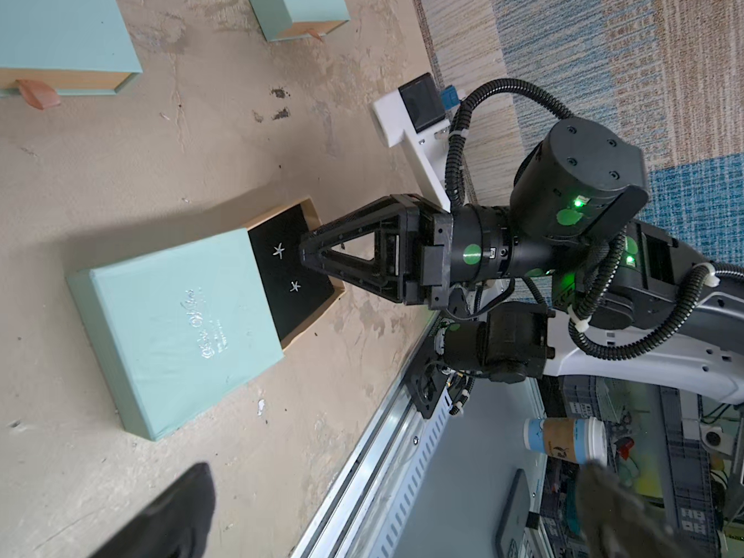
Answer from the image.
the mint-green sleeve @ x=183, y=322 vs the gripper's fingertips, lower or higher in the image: higher
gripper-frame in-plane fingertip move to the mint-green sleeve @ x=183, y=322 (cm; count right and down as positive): -12, 3
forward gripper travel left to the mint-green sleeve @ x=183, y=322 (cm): 11
